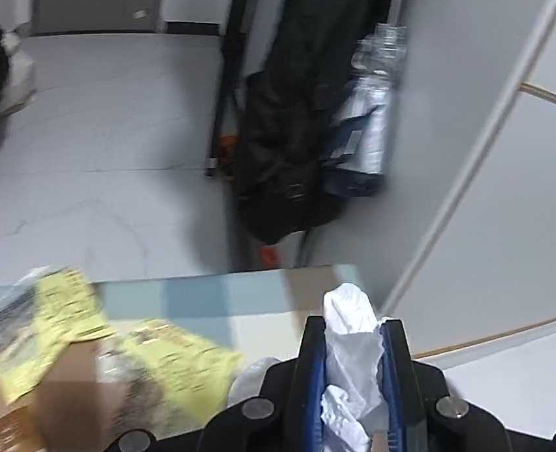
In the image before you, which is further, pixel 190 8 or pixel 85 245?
pixel 190 8

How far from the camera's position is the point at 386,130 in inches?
18.53

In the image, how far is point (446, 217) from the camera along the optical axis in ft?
1.399

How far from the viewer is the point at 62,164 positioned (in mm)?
1133

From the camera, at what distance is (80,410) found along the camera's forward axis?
0.913 ft

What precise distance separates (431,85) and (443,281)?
0.911 ft

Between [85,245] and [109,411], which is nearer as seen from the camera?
[109,411]

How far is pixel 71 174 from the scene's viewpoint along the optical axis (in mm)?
1107

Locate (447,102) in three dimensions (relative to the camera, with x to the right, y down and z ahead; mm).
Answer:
(178, -136, 392)

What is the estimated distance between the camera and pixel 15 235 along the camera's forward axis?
900mm

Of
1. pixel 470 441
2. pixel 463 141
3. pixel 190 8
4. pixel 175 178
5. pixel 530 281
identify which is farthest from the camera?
pixel 190 8

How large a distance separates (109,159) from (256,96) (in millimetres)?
854

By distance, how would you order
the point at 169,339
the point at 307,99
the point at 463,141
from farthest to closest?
1. the point at 307,99
2. the point at 463,141
3. the point at 169,339

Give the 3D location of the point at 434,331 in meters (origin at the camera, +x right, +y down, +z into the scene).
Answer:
(0.272, 0.188, 0.654)

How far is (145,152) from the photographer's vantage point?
49.19 inches

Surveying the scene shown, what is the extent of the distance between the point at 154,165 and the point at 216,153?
0.707 ft

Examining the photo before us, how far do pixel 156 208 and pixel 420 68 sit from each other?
32.63 inches

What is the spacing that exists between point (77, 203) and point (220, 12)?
1.663 meters

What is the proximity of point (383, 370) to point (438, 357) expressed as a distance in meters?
0.774

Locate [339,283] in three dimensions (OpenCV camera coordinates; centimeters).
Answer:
(6.5, 6.2, 42.7)

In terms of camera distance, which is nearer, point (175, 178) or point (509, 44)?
point (509, 44)

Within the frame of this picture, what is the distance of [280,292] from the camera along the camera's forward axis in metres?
0.406

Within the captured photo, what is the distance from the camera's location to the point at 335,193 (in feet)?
1.711
